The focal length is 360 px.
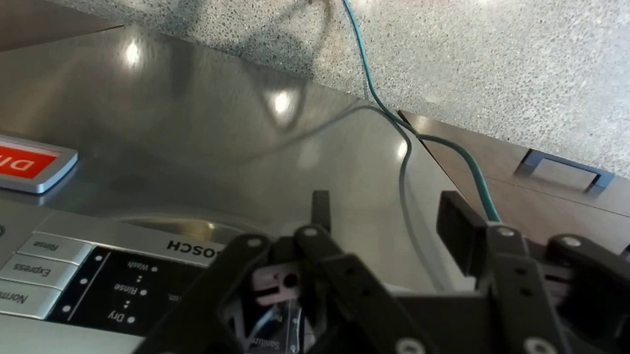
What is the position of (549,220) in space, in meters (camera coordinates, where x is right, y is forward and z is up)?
(0.340, 0.530, -0.061)

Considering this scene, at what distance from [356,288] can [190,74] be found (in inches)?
22.26

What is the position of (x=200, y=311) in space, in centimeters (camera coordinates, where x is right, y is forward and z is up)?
(-2.8, 8.7, -3.2)

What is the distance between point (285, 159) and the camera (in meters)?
0.416

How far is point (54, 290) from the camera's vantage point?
0.171 metres

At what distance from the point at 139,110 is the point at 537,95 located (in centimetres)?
93.7

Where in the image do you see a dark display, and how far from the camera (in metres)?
[163,290], 0.189 metres

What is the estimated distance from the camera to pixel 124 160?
30.4cm

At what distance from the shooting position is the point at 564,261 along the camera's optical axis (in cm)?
11.2

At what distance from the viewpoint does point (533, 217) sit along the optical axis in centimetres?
51.6

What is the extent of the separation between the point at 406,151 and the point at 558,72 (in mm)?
592

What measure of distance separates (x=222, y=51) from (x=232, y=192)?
63.6 centimetres

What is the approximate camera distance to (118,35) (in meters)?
0.647

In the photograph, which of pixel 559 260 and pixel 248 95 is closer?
pixel 559 260

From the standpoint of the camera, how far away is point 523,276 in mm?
94

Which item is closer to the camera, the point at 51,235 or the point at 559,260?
the point at 559,260

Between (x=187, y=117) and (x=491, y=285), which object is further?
(x=187, y=117)

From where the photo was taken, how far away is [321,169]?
42.1 centimetres
